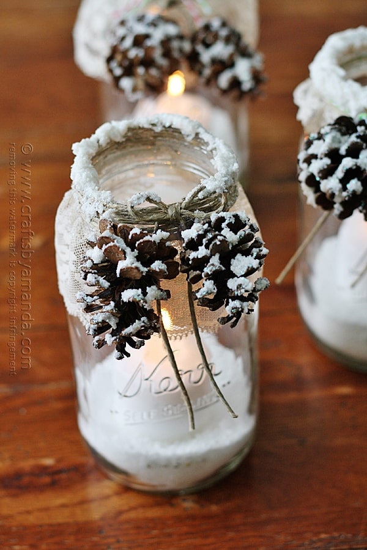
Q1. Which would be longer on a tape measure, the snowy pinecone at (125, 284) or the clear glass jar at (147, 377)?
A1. clear glass jar

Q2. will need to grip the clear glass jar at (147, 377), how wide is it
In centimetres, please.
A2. 9.7

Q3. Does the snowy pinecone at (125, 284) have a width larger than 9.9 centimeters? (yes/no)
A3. no

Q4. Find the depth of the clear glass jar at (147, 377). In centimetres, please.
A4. 57.9

